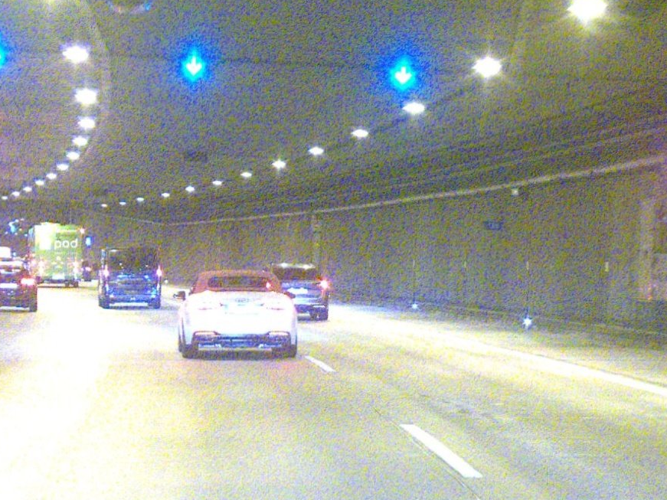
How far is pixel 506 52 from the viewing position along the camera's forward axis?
43.4m

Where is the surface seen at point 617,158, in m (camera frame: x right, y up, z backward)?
(6.38, 2.05, -58.86)

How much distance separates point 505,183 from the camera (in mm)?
74221

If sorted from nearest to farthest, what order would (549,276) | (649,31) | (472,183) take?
(649,31)
(549,276)
(472,183)

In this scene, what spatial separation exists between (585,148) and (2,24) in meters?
20.4

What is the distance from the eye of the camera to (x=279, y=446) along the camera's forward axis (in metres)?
21.5

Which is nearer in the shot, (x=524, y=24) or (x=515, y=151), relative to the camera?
(x=524, y=24)

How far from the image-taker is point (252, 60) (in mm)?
45965

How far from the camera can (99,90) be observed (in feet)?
180

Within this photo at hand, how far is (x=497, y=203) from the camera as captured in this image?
76.2 m

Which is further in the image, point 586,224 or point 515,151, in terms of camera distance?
point 515,151

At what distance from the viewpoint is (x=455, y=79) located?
48482 mm

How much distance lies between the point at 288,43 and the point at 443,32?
2.89 metres

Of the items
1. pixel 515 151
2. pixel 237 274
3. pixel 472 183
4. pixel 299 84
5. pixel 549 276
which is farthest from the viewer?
pixel 472 183

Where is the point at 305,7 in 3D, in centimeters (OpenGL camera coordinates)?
(-43, 375, -4091)

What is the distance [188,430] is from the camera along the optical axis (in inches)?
932

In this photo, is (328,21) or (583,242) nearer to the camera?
(328,21)

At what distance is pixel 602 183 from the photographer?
199ft

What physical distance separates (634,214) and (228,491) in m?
39.7

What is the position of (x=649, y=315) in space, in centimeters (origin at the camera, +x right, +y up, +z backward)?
(652, -135, -5406)

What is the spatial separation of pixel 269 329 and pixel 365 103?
17.5 m

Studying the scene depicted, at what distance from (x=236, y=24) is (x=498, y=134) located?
25.6m

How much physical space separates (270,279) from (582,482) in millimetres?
21901
